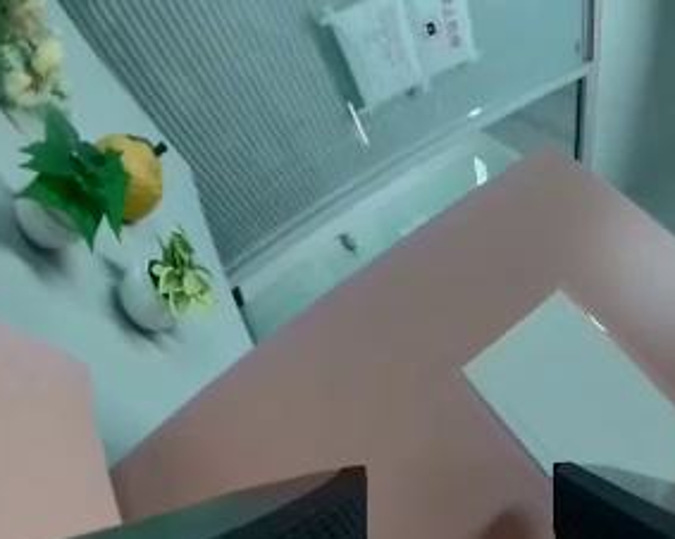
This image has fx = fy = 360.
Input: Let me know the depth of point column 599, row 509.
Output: approximately 5.2 centimetres
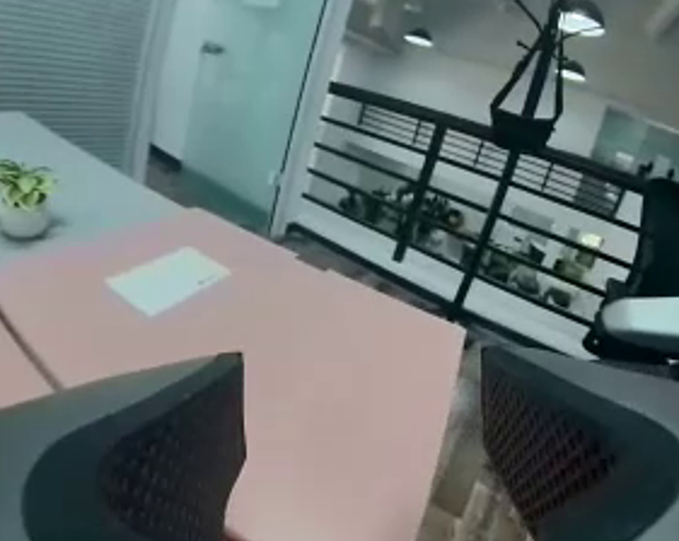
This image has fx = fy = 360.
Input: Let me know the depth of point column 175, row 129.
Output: approximately 251.0 centimetres
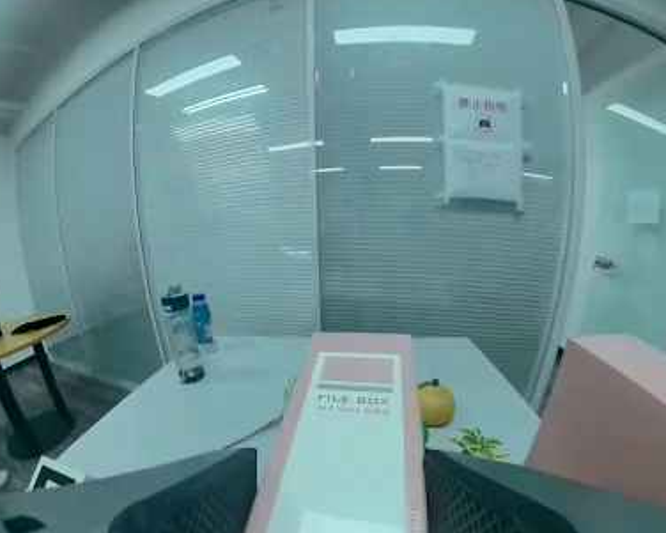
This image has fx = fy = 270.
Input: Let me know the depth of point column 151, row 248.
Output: approximately 142.8 centimetres
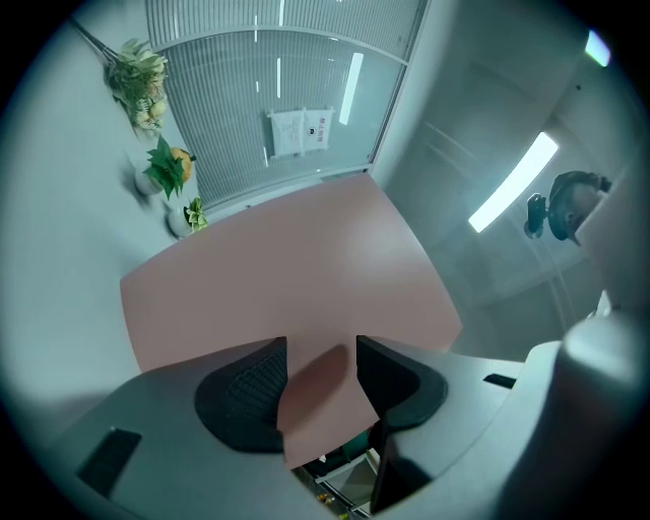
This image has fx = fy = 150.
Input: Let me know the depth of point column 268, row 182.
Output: approximately 117.2 centimetres
